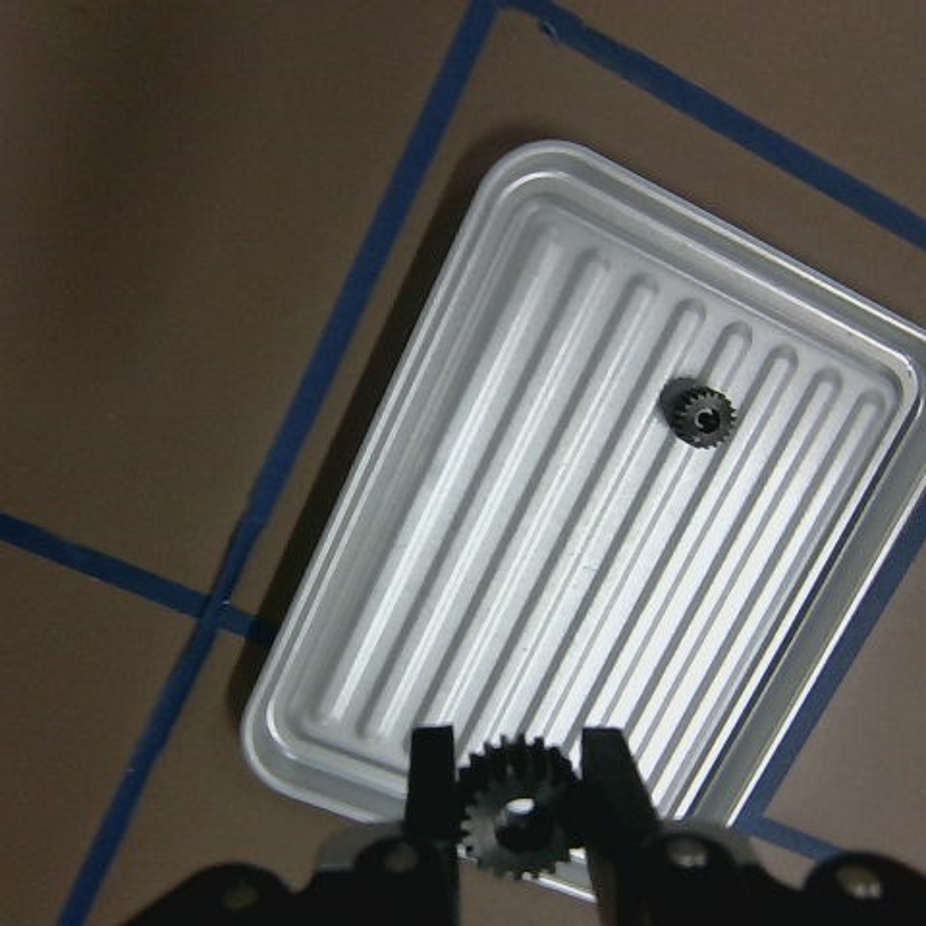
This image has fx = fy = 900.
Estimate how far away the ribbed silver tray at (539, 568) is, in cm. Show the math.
Real size ≈ 20.2 cm
Edge pixels: (367, 437), (819, 663)
Apparent size = √((819 − 367)² + (663 − 437)²) = 505 px
Distance from the camera = focal length × real size / apparent size = 900 × 20.2 / 505 = 36.0 cm
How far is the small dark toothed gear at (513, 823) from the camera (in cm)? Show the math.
Real size ≈ 2.1 cm
Edge pixels: (509, 874), (521, 735)
Apparent size = √((521 − 509)² + (874 − 735)²) = 140 px
Distance from the camera = focal length × real size / apparent size = 900 × 2.1 / 140 = 13.5 cm
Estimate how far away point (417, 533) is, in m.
0.34
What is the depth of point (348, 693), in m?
0.35
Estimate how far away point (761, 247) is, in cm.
32.5
